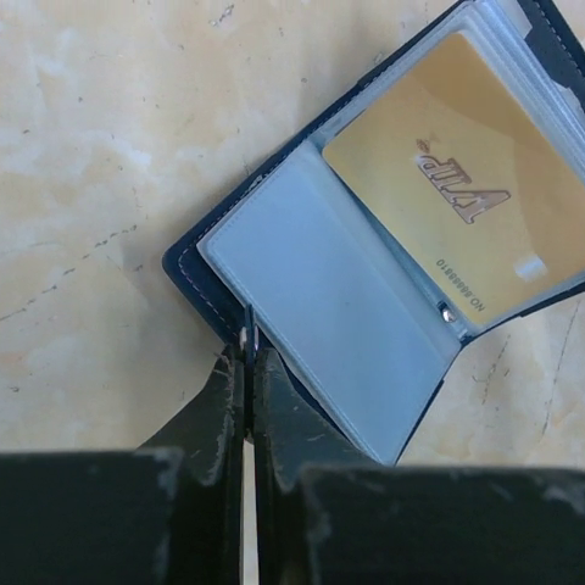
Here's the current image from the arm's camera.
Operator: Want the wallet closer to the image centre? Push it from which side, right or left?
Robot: right
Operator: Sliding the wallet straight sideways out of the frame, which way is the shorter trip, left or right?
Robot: right
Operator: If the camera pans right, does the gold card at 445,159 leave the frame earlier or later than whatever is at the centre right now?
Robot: later
